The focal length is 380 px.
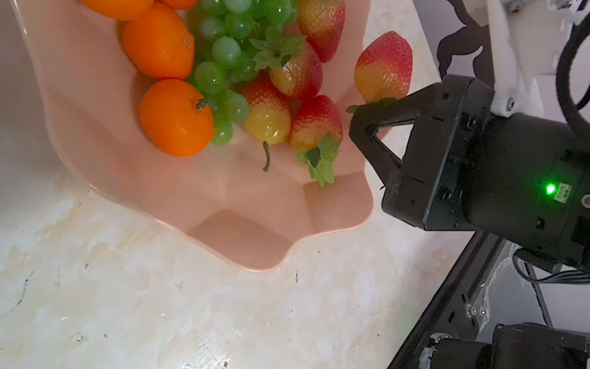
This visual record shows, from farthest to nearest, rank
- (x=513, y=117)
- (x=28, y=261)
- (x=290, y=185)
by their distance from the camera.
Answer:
(x=290, y=185) → (x=28, y=261) → (x=513, y=117)

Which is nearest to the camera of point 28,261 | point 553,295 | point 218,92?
point 28,261

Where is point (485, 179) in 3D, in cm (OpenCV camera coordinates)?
(9.0, -0.2, 17.0)

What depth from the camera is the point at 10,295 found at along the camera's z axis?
19.8 centimetres

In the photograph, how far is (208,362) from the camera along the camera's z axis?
9.86 inches

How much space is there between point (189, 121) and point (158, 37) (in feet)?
0.151

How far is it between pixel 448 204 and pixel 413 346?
265 millimetres

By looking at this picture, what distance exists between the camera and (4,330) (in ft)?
0.636

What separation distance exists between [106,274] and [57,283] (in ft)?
0.077

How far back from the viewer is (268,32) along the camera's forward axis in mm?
267

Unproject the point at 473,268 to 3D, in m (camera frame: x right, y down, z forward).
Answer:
(0.241, 0.106, 0.478)

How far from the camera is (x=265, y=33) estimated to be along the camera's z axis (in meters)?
0.269

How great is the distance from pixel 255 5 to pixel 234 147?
0.089 m

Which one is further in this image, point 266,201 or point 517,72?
point 266,201

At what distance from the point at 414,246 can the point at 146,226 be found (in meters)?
0.289

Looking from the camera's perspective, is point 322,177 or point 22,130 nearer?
point 22,130

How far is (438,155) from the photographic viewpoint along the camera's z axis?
164mm

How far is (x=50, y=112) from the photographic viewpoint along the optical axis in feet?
0.550

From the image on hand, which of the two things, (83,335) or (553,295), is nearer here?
(83,335)

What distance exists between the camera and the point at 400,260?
39.5 cm

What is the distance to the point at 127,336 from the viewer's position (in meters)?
0.225

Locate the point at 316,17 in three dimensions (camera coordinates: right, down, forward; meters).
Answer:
(0.017, -0.110, 0.274)

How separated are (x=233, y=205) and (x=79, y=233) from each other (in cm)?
8.6
